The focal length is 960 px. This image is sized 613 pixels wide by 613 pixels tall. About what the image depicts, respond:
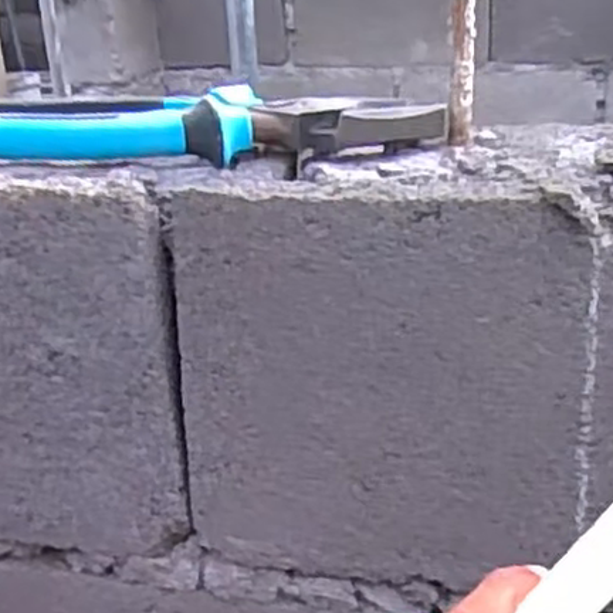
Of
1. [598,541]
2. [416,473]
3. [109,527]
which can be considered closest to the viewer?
[598,541]

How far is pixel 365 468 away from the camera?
16.69 inches

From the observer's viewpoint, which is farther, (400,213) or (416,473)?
(416,473)

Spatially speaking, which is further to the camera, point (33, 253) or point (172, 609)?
point (172, 609)

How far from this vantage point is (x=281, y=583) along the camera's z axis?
0.463 metres

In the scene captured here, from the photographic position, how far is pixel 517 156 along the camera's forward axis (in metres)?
0.407

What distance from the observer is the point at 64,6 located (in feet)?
6.470

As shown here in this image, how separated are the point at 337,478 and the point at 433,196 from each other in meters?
0.137

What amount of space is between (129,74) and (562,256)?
1794 mm

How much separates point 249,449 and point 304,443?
0.090 feet

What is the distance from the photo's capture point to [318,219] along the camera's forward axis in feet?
1.265

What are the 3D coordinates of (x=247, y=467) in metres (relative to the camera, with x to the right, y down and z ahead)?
(-0.027, 0.074, 0.440)

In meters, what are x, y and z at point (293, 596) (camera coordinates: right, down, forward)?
(-0.007, 0.141, 0.464)

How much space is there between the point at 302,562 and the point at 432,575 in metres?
0.061

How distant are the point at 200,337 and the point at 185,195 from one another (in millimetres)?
63

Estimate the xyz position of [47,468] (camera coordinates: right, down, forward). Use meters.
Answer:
(-0.127, 0.080, 0.470)

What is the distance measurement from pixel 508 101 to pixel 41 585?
1.723m

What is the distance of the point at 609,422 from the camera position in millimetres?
385

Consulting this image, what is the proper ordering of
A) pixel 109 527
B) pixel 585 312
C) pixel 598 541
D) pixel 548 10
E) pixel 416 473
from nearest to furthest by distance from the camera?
pixel 598 541, pixel 585 312, pixel 416 473, pixel 109 527, pixel 548 10

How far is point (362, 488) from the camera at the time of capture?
0.429 metres

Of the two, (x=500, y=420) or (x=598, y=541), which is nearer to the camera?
(x=598, y=541)

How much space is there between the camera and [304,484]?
43.6cm

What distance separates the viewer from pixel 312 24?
203.6 centimetres
